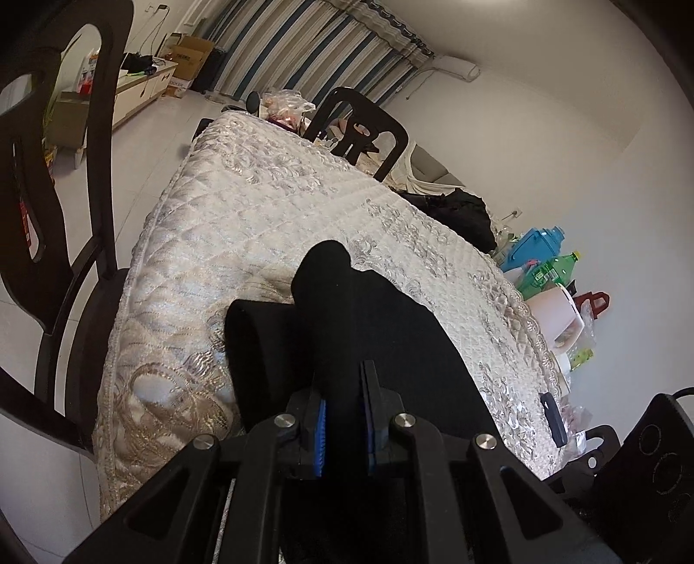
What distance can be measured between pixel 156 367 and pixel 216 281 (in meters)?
0.072

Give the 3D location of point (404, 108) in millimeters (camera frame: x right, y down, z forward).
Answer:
(915, -2845, 3172)

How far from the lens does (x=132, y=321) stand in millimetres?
113

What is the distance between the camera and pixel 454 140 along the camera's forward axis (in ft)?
8.176

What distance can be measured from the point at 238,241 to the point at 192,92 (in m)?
3.606

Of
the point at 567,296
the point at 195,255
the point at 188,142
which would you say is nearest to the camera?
the point at 195,255

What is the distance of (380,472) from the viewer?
68 mm

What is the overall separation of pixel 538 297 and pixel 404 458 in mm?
739

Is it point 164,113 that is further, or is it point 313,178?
point 164,113

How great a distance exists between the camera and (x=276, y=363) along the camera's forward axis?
0.125 m

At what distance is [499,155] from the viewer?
6.863ft

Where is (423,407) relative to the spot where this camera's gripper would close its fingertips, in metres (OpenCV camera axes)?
(0.061, 0.045, 0.051)

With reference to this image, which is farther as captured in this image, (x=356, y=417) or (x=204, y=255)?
(x=204, y=255)

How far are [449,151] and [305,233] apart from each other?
9.973 feet

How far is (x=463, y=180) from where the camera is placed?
2.361m

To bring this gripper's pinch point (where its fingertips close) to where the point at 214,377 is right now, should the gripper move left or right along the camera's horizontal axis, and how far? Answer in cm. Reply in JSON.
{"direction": "left", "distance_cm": 6.7}

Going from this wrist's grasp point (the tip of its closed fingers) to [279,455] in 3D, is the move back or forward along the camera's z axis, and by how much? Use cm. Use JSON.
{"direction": "back", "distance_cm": 6.3}

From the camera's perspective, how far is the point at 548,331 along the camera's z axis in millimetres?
560

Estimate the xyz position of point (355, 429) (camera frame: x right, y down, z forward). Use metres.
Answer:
(0.005, 0.049, 0.093)

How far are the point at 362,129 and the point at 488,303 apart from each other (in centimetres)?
77.5

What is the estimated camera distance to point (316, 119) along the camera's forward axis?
76.0 centimetres

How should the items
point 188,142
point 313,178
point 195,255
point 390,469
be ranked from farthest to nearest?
point 188,142, point 313,178, point 195,255, point 390,469

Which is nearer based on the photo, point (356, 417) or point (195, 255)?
point (356, 417)

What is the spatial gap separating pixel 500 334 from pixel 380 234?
14.68 inches

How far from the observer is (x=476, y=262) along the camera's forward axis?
2.332 ft

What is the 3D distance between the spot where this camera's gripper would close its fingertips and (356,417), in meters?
0.037

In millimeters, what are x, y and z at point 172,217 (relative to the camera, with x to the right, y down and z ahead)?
(-130, -63, 168)
